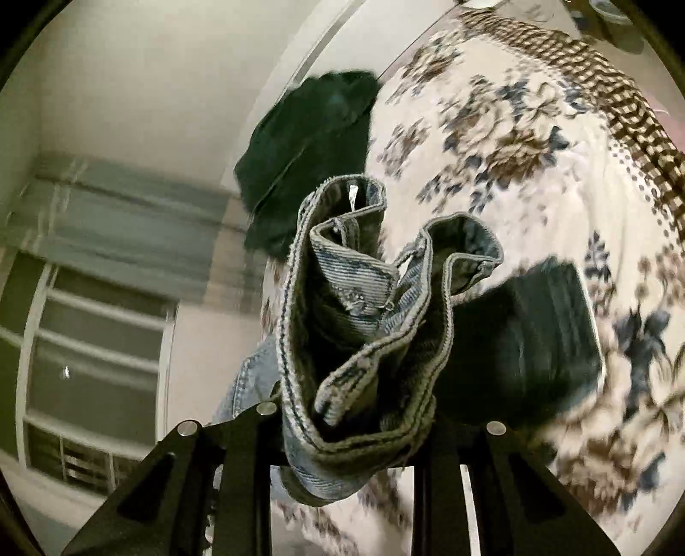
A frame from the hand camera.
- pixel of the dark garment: <308, 141>
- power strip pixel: no power strip visible
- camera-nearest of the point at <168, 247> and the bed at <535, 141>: bed at <535, 141>
